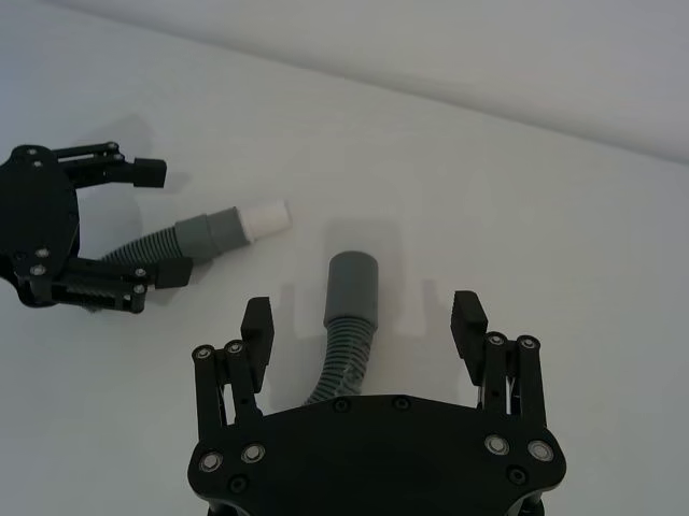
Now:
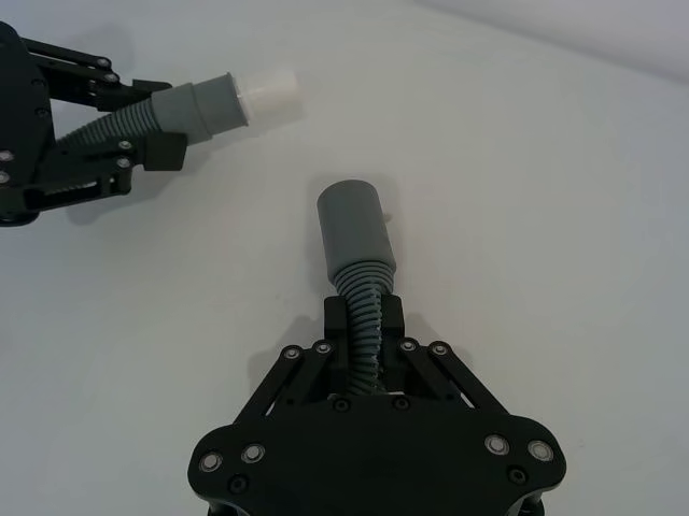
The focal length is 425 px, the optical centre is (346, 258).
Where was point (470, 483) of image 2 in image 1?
on the gripper
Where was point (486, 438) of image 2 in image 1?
on the gripper
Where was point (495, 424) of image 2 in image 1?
on the gripper
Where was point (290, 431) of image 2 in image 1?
on the gripper
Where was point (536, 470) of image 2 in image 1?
on the gripper
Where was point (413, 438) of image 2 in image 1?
on the gripper
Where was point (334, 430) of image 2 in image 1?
on the gripper
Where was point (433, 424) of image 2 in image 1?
on the gripper
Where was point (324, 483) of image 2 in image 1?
on the gripper
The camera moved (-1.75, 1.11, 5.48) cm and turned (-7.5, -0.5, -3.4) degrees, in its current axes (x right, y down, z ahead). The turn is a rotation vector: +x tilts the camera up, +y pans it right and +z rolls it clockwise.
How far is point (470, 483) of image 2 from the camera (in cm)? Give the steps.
Same point in image 1: it moves with the camera, so can't triangulate
Depth ≈ 9.2 cm
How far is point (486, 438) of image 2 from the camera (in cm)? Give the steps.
Same point in image 1: it moves with the camera, so can't triangulate
Depth ≈ 10.2 cm
